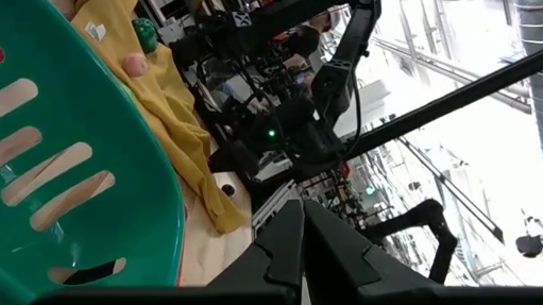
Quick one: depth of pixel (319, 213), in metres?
0.09 meters.
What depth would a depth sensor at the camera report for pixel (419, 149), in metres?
4.31 meters.
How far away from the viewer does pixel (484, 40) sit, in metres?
3.17 meters.
